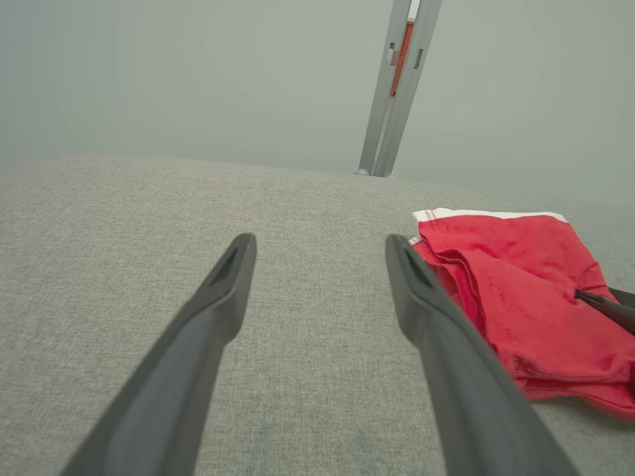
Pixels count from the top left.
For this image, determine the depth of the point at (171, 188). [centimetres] 32.8 cm or so.
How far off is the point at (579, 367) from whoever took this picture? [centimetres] Its depth is about 17.5 cm.
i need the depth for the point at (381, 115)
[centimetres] Close to 67.4 cm.
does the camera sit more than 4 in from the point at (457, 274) yes
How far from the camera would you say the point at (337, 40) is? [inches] Around 23.1 in.
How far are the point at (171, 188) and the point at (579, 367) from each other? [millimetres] Just about 353 mm.
